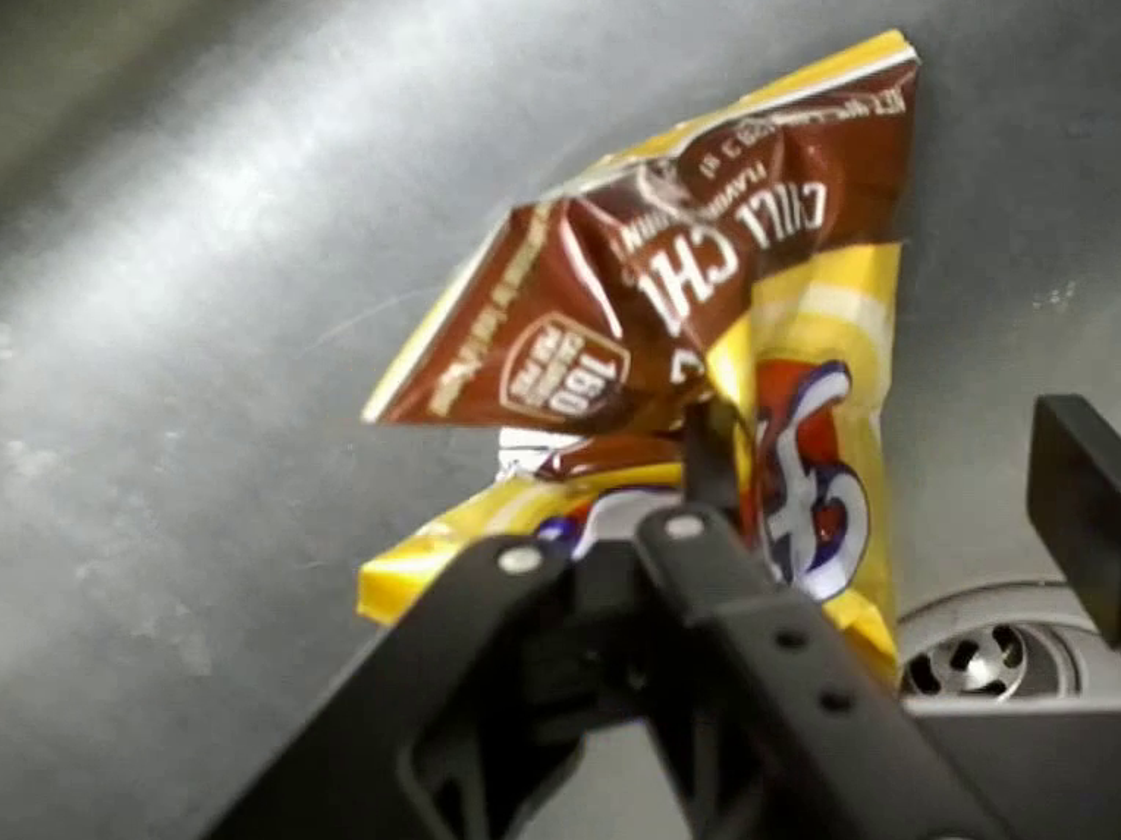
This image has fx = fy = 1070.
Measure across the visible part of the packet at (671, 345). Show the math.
Physical span ≈ 9.0 cm
Edges: (412, 336), (889, 354)
Span in pixels = √((889 - 412)² + (354 - 336)²) = 477 px
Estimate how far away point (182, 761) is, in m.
0.26
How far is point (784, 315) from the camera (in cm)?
18.6
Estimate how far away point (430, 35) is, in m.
0.21
